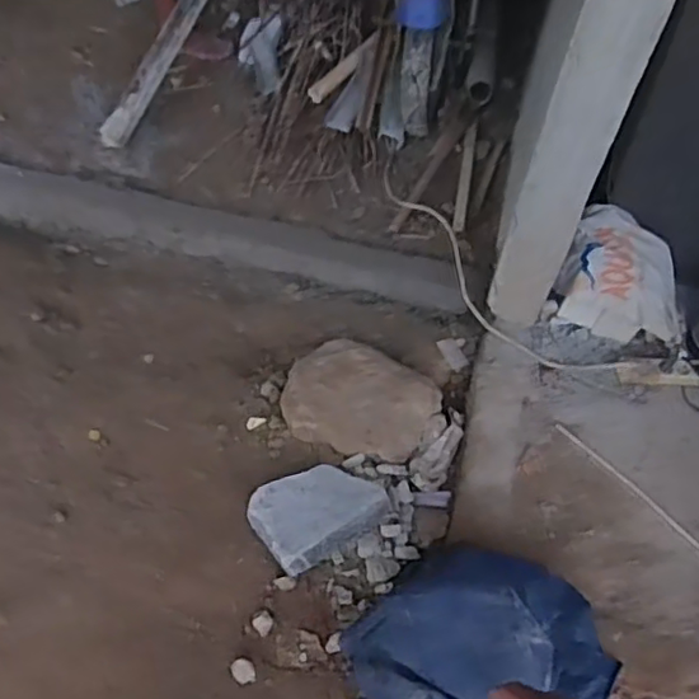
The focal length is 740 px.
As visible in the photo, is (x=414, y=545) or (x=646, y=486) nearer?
(x=414, y=545)

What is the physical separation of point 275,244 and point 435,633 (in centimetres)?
121.9

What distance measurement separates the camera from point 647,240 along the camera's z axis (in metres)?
1.863

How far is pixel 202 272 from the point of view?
2134mm

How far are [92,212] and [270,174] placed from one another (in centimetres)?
54.0

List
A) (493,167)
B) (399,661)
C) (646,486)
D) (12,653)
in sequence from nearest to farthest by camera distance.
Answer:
1. (399,661)
2. (12,653)
3. (646,486)
4. (493,167)

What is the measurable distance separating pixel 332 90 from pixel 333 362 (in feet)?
3.563

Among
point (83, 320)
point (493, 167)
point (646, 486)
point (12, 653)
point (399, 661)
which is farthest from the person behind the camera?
point (493, 167)

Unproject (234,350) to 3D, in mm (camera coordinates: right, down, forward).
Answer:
(-292, 2, 1869)

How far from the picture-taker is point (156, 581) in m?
1.526

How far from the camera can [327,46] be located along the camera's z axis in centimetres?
252.6

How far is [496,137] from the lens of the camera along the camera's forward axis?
2.448 metres

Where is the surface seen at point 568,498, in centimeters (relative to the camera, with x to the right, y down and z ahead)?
(46.9, 32.0, 157.5)

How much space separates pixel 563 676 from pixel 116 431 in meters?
1.095

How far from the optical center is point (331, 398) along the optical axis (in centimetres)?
167.2

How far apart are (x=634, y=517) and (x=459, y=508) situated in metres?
0.369

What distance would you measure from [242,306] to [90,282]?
1.654 feet

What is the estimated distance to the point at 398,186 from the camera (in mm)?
2200

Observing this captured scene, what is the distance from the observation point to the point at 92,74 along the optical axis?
248.2 centimetres

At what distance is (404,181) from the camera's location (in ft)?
7.236

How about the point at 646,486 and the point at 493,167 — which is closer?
the point at 646,486

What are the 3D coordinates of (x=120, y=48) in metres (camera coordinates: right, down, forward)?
(-0.815, -1.068, 2.614)

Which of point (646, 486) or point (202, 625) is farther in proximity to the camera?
point (646, 486)
